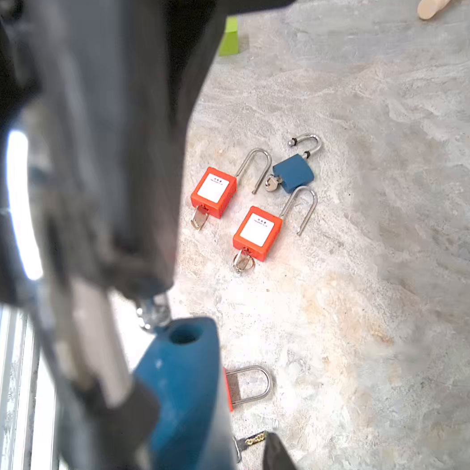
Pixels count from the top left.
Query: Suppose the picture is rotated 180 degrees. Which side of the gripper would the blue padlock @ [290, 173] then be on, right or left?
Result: left
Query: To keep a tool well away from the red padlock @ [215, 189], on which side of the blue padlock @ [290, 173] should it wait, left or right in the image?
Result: right
